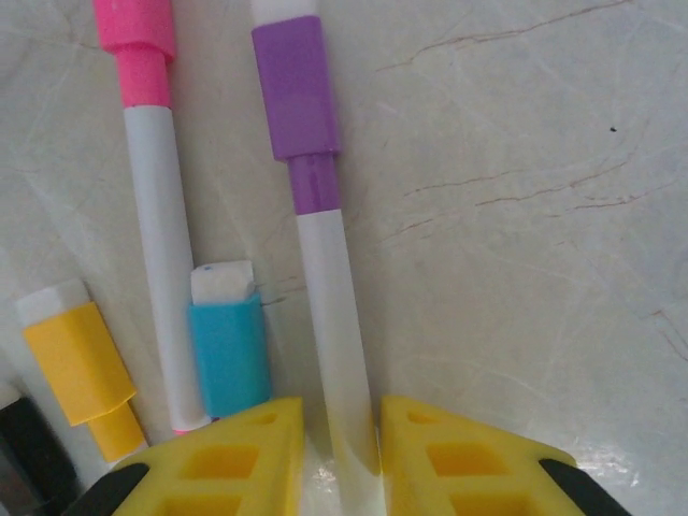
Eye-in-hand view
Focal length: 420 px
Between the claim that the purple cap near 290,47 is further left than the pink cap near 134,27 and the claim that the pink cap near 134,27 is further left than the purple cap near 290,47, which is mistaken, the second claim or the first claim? the first claim
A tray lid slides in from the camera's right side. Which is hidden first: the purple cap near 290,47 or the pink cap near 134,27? the purple cap
